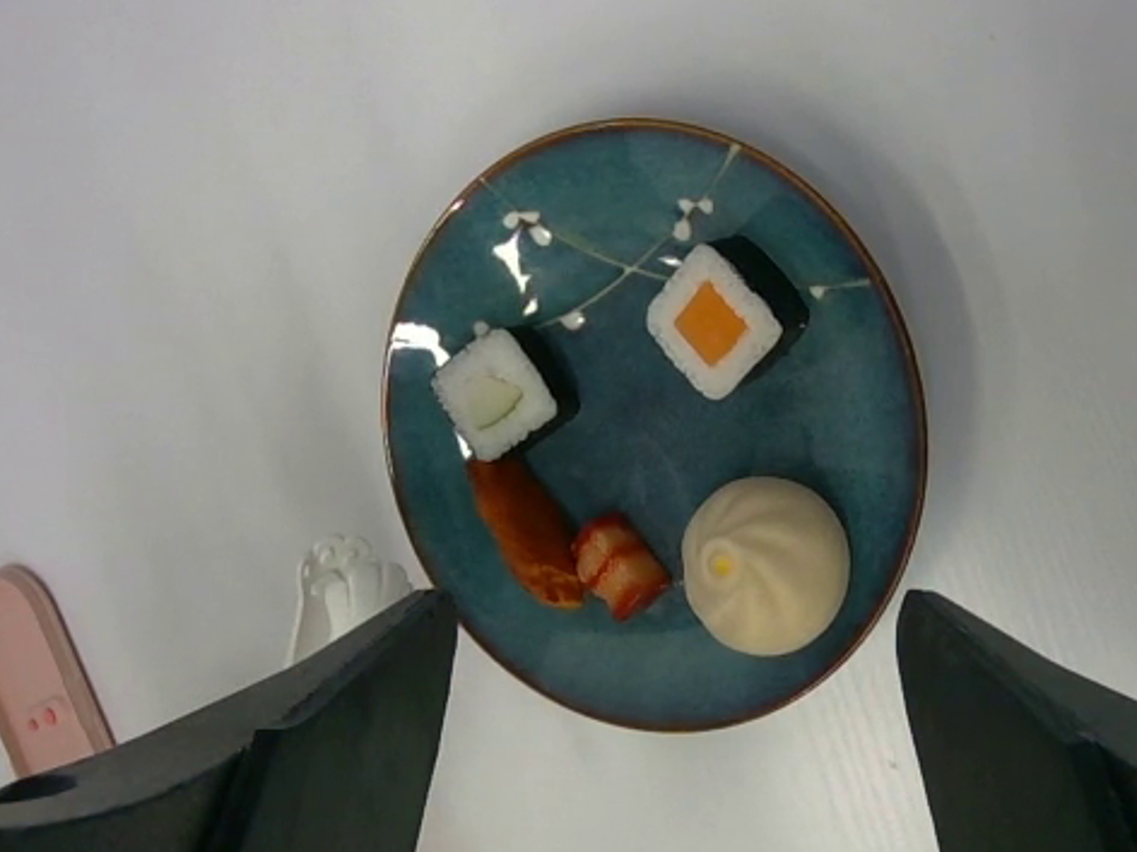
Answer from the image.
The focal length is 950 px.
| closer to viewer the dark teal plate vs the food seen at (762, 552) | food |
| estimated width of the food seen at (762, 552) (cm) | 5.3 |
